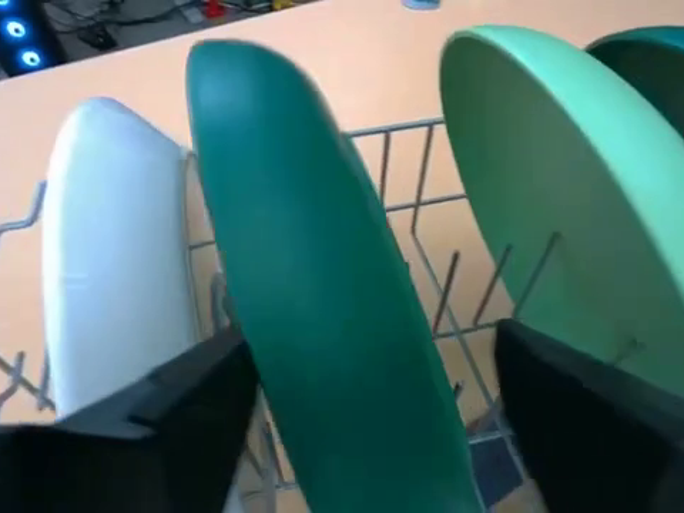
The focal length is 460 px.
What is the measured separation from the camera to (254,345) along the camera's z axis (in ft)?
0.257

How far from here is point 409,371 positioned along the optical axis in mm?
82

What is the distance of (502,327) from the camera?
0.334 ft

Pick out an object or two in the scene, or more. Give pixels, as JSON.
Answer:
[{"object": "dark green plate", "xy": [305, 287]}, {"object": "light green plate", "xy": [574, 201]}, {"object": "white plate", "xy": [111, 287]}]

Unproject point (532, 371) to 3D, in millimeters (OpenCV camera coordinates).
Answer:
(35, 21, 87)

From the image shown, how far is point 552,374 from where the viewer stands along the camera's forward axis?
8.1 cm

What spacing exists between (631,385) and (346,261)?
49 millimetres

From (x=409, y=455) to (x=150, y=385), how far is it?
0.047 metres

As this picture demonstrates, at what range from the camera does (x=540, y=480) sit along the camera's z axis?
8.6 cm

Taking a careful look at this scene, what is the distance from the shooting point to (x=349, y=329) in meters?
0.080

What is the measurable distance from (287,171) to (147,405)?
0.045 meters

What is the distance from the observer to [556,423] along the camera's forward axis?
0.080 metres

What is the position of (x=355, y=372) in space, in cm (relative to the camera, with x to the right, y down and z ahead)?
(0.2, 2.0, 8.0)

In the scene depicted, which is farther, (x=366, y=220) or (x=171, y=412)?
(x=366, y=220)

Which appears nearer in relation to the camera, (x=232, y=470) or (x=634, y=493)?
(x=634, y=493)

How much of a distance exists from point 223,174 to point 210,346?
0.105 ft

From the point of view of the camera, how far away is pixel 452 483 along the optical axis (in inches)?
3.36
